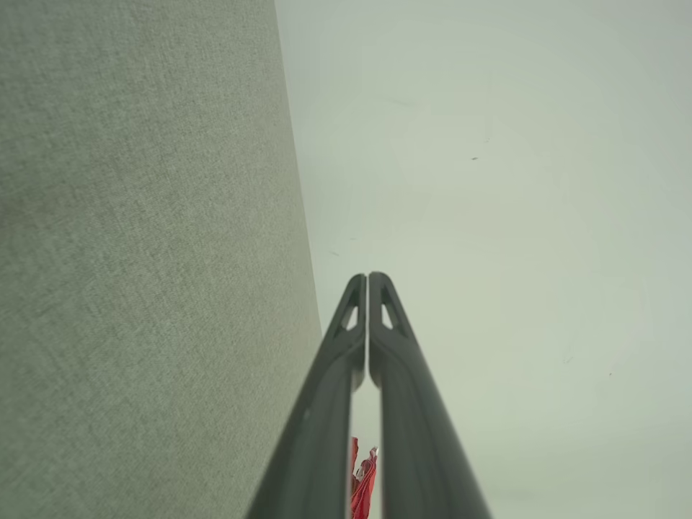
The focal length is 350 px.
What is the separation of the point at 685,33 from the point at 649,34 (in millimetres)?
40

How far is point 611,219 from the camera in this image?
0.417 metres

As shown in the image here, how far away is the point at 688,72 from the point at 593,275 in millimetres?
244

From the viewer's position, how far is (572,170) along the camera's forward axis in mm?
402

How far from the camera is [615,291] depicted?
44.8 cm

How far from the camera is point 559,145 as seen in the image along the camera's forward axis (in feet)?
1.303

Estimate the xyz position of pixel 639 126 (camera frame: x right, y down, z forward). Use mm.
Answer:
(328, -150, 374)

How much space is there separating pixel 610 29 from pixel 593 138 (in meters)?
0.108

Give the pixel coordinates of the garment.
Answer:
(362,478)

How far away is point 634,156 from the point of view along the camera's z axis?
385mm

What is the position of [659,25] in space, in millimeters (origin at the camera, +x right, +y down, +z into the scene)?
(324, -243, 339)

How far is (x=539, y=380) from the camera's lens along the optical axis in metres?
0.550

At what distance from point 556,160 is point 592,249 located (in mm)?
129

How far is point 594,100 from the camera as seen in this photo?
0.373 metres

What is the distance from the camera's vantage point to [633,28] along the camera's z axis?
1.133ft
